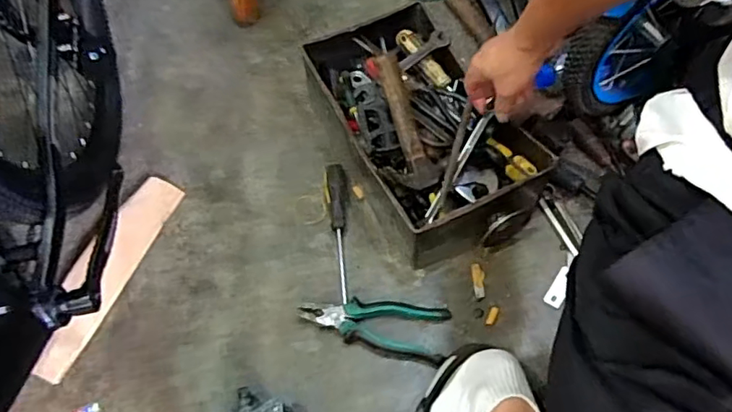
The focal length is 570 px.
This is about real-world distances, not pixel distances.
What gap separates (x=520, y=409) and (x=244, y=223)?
45.6 centimetres

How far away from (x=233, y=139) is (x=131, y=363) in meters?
0.360

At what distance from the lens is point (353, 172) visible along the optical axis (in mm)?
840

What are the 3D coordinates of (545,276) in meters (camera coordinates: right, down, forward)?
(0.242, 0.095, 0.764)

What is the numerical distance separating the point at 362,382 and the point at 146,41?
2.318ft

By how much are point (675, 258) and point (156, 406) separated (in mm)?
626

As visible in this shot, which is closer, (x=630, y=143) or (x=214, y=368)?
(x=214, y=368)

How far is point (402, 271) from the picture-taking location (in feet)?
2.549

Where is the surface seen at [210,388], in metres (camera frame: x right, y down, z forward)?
(-0.193, 0.227, 0.703)

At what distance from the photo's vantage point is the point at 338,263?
0.784 metres

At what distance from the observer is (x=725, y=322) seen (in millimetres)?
260

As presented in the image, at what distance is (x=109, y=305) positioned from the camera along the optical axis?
77.1 cm

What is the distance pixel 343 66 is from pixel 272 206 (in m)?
0.253

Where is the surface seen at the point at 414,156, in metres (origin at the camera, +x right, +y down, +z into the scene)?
(0.062, -0.064, 0.725)

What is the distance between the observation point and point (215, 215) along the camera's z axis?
0.828 meters

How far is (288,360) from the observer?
2.359 feet

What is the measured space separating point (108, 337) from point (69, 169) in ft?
0.746

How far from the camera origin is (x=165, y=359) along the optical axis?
2.384ft

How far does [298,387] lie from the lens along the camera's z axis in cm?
70.2

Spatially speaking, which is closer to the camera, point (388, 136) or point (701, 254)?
point (701, 254)

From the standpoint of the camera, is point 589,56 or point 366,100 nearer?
point 589,56

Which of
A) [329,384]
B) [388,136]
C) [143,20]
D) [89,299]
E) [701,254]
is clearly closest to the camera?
[701,254]

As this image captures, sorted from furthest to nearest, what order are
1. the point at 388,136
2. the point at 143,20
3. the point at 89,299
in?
the point at 143,20 > the point at 388,136 > the point at 89,299
